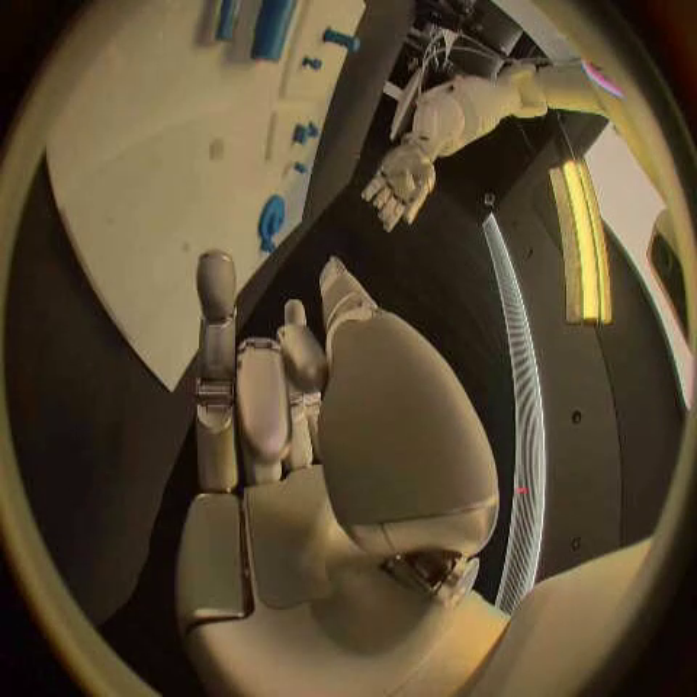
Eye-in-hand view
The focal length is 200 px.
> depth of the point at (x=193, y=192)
12.1 centimetres
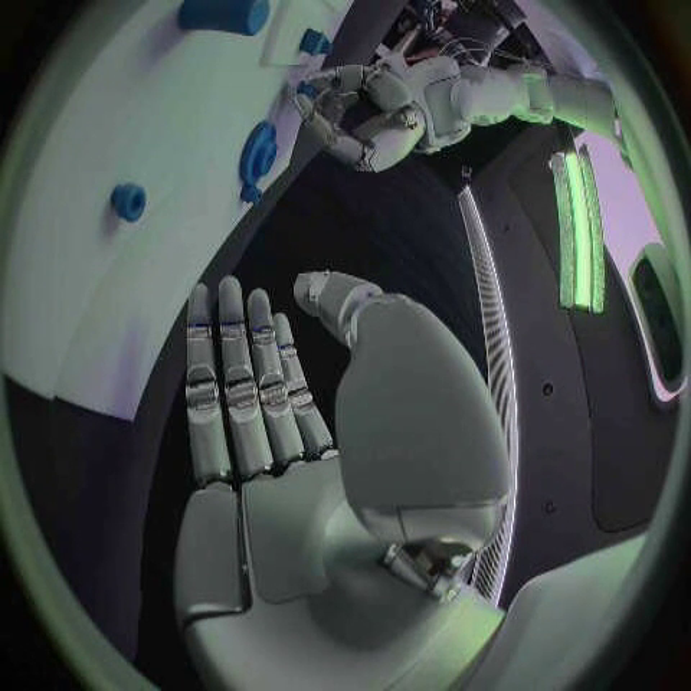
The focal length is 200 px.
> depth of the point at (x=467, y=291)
165.2 centimetres
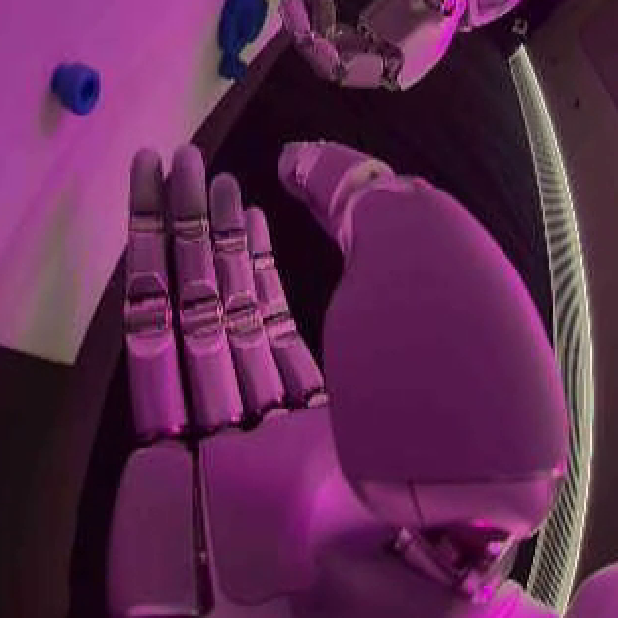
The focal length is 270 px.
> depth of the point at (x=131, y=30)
7.7 centimetres
